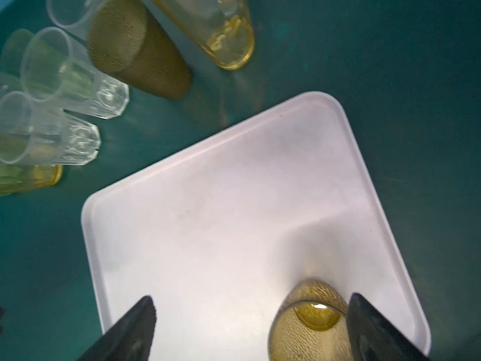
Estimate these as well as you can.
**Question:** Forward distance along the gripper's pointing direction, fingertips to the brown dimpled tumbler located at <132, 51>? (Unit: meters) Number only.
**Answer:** 0.184

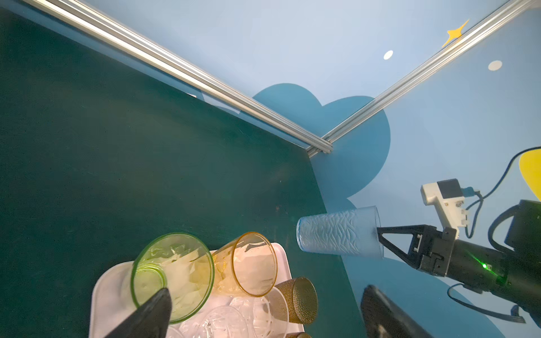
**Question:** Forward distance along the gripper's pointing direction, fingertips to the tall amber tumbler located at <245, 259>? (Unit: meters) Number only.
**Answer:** 0.143

